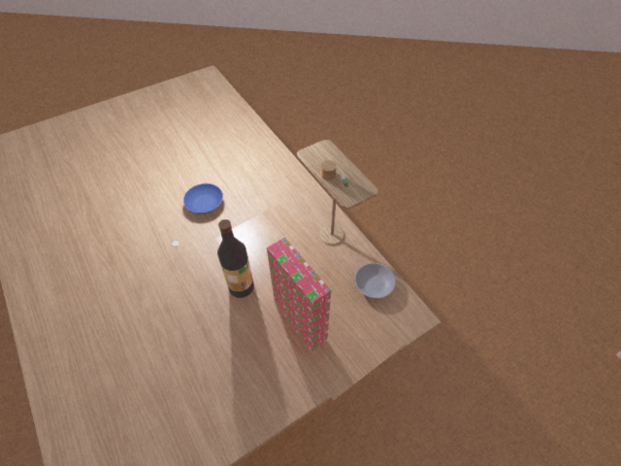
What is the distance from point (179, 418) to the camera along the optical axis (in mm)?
1031

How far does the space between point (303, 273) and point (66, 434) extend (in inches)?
27.17

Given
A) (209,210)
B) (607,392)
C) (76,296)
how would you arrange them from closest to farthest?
(76,296), (209,210), (607,392)

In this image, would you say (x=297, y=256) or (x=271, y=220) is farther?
(x=271, y=220)

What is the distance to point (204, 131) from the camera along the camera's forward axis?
5.471 feet

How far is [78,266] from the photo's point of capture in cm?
129.4

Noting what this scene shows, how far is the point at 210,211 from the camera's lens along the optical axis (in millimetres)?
1381

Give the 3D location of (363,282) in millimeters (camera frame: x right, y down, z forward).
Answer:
(158, 146, 1252)

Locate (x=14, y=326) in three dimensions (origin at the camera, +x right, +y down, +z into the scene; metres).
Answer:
(-0.822, 0.260, 1.177)

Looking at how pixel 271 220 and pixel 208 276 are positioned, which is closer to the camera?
pixel 208 276

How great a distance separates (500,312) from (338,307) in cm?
113.6

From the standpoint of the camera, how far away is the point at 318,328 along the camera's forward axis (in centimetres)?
104.1

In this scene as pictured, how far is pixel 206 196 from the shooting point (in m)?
1.458

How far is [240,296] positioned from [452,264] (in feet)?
4.289

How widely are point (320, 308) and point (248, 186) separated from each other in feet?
2.211

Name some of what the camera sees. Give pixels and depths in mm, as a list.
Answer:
- box (299, 293): 953 mm
- bowl (203, 198): 1452 mm
- bottle (235, 262): 1078 mm

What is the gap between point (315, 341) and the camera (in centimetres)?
109.2

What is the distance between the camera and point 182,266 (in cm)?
129.3
